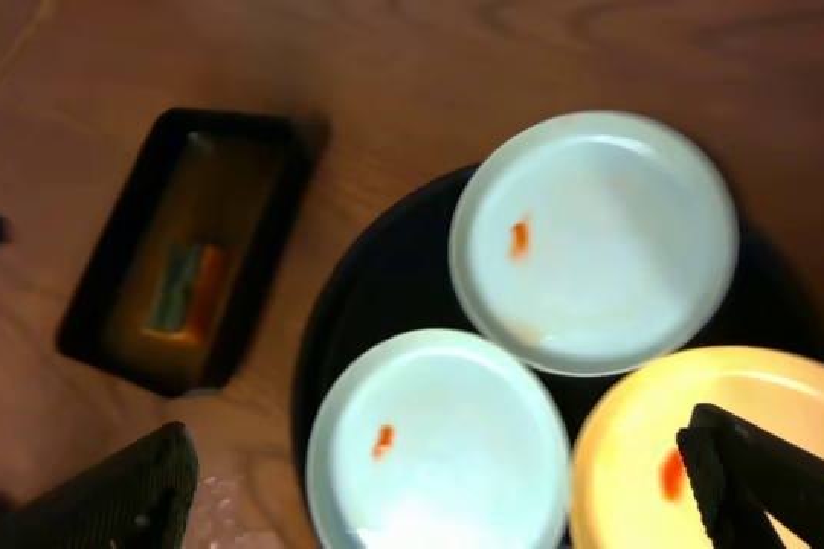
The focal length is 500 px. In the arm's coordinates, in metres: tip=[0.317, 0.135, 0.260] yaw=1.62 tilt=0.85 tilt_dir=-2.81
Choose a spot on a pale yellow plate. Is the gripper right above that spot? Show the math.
Pale yellow plate: at (788, 394)
Going straight down, the gripper lands at: (548, 462)
Offset right in the image ≈ 0.139 m
Offset up in the image ≈ 0.036 m
Image right, in the arm's axes = (cos(yaw), sin(yaw)) = (cos(1.62), sin(1.62)) = (-0.049, 0.999)
Image up, in the arm's axes = (-sin(yaw), cos(yaw)) = (-0.999, -0.049)
Move = offset right · image right + offset up · image up = 0.139 · (-0.049, 0.999) + 0.036 · (-0.999, -0.049) = (-0.043, 0.137) m
New position = tip + move = (0.317, 0.135) + (-0.043, 0.137) = (0.274, 0.272) m
Distance to move = √((-0.043)² + 0.137²) = 0.144 m
Lined up (within 0.02 m)? 0.144 ≥ 0.02, so no
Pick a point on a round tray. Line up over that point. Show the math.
Round tray: at (388, 295)
Going straight down, the gripper lands at: (548, 462)
Offset right in the image ≈ -0.117 m
Offset up in the image ≈ 0.128 m
Image right, in the arm's axes = (cos(yaw), sin(yaw)) = (cos(1.62), sin(1.62)) = (-0.049, 0.999)
Image up, in the arm's axes = (-sin(yaw), cos(yaw)) = (-0.999, -0.049)
Move = offset right · image right + offset up · image up = -0.117 · (-0.049, 0.999) + 0.128 · (-0.999, -0.049) = (-0.122, -0.123) m
New position = tip + move = (0.317, 0.135) + (-0.122, -0.123) = (0.195, 0.012) m
Distance to move = √((-0.122)² + (-0.123)²) = 0.173 m
Lined up already (within 0.02 m)? 0.173 ≥ 0.02, so no
